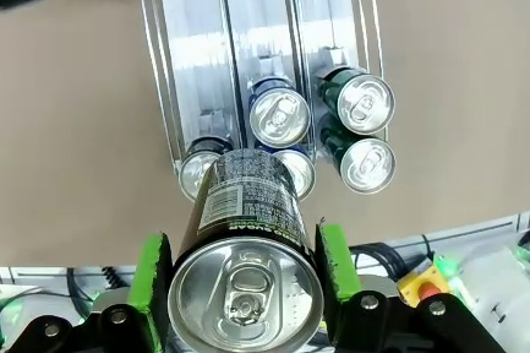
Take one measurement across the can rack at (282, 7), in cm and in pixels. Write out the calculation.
Actual size ~ 26.8 cm
Edges: (155, 75), (379, 34)
Apparent size = sqrt((379 - 155)**2 + (75 - 34)**2) = 228 px
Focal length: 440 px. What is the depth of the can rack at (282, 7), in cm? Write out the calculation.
Depth = focal length * actual size / apparent size = 440 * 26.8 / 228 = 51.7 cm
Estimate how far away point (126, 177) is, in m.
0.548
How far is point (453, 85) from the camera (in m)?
0.493
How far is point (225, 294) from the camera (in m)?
0.130
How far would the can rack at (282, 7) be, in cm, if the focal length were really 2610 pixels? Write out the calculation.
Depth = focal length * actual size / apparent size = 2610 * 26.8 / 228 = 306.8 cm
